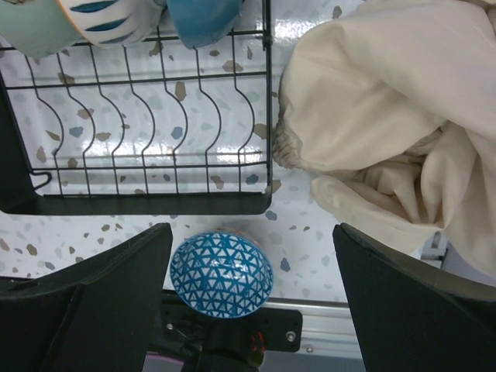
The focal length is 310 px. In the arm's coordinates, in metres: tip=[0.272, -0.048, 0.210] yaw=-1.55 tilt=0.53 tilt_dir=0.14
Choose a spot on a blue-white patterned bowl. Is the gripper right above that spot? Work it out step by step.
Blue-white patterned bowl: at (109, 23)
Where the gripper would land: (265, 148)
Offset right in the image ≈ -0.112 m
Offset up in the image ≈ 0.107 m
Image right, in the arm's axes = (cos(yaw), sin(yaw)) = (cos(-1.55), sin(-1.55)) = (0.021, -1.000)
Image up, in the arm's axes = (-sin(yaw), cos(yaw)) = (1.000, 0.021)
Move = offset right × image right + offset up × image up = -0.112 × (0.021, -1.000) + 0.107 × (1.000, 0.021) = (0.105, 0.114) m
New position = tip + move = (0.272, -0.048) + (0.105, 0.114) = (0.377, 0.066) m
Length of the move = √(0.105² + 0.114²) = 0.155 m
Lined up (within 0.02 m)? 0.155 ≥ 0.02, so no
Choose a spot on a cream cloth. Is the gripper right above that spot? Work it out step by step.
Cream cloth: at (428, 92)
Where the gripper would land: (265, 148)
Offset right in the image ≈ 0.108 m
Offset up in the image ≈ 0.061 m
Image right, in the arm's axes = (cos(yaw), sin(yaw)) = (cos(-1.55), sin(-1.55)) = (0.021, -1.000)
Image up, in the arm's axes = (-sin(yaw), cos(yaw)) = (1.000, 0.021)
Move = offset right × image right + offset up × image up = 0.108 × (0.021, -1.000) + 0.061 × (1.000, 0.021) = (0.063, -0.107) m
New position = tip + move = (0.272, -0.048) + (0.063, -0.107) = (0.335, -0.155) m
Length of the move = √(0.063² + (-0.107)²) = 0.124 m
Lined up (within 0.02 m)? 0.124 ≥ 0.02, so no
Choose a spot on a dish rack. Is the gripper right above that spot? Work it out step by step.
Dish rack: at (150, 127)
Where the gripper would land: (265, 148)
Offset right in the image ≈ -0.131 m
Offset up in the image ≈ 0.018 m
Image right, in the arm's axes = (cos(yaw), sin(yaw)) = (cos(-1.55), sin(-1.55)) = (0.021, -1.000)
Image up, in the arm's axes = (-sin(yaw), cos(yaw)) = (1.000, 0.021)
Move = offset right × image right + offset up × image up = -0.131 × (0.021, -1.000) + 0.018 × (1.000, 0.021) = (0.015, 0.131) m
New position = tip + move = (0.272, -0.048) + (0.015, 0.131) = (0.287, 0.083) m
Length of the move = √(0.015² + 0.131²) = 0.132 m
Lined up (within 0.02 m)? 0.132 ≥ 0.02, so no
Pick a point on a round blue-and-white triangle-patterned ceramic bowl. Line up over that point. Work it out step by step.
Round blue-and-white triangle-patterned ceramic bowl: at (221, 271)
Where the gripper would land: (265, 148)
Offset right in the image ≈ -0.056 m
Offset up in the image ≈ -0.164 m
Image right, in the arm's axes = (cos(yaw), sin(yaw)) = (cos(-1.55), sin(-1.55)) = (0.021, -1.000)
Image up, in the arm's axes = (-sin(yaw), cos(yaw)) = (1.000, 0.021)
Move = offset right × image right + offset up × image up = -0.056 × (0.021, -1.000) + (-0.164) × (1.000, 0.021) = (-0.165, 0.053) m
New position = tip + move = (0.272, -0.048) + (-0.165, 0.053) = (0.107, 0.005) m
Length of the move = √((-0.165)² + 0.053²) = 0.173 m
Already lined up (within 0.02 m)? 0.173 ≥ 0.02, so no
